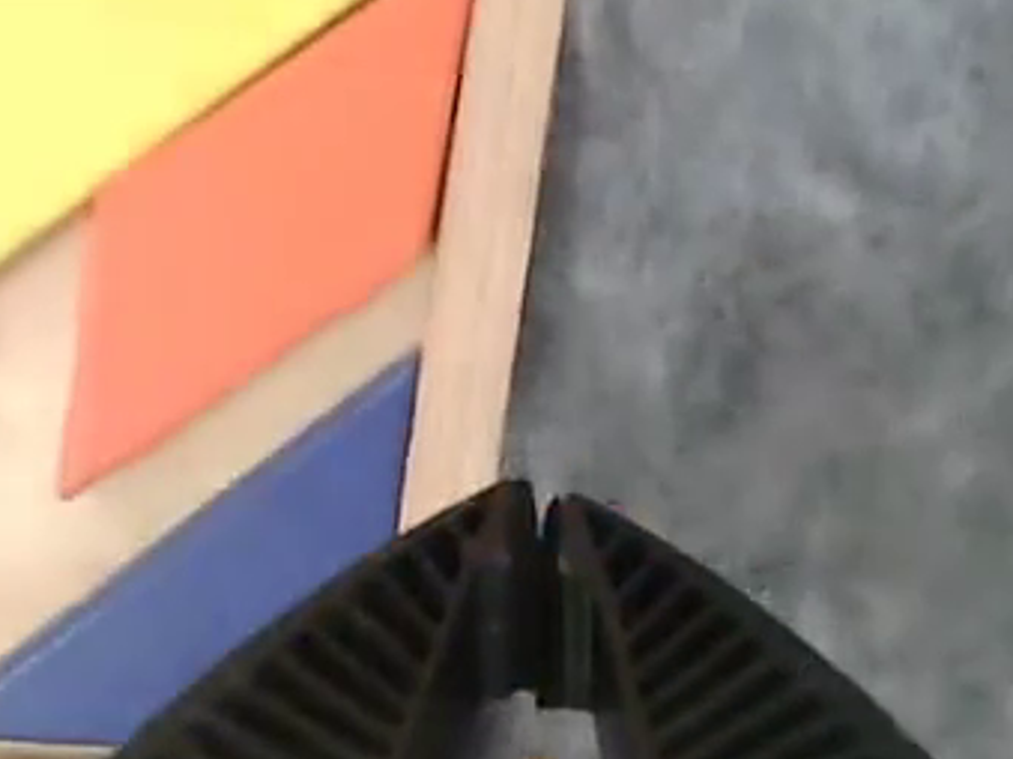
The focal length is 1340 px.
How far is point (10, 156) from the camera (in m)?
0.147
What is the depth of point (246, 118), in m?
0.151
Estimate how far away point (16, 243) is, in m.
0.148
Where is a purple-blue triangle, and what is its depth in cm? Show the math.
Location: (204, 581)
Opposite edges: (9, 740), (409, 437)
Span in pixels = √((409 - 9)² + (740 - 437)²) = 502 px
True span ≈ 5.7 cm
Depth = focal length × true span / span in pixels = 1340 × 5.7 / 502 = 15.2 cm
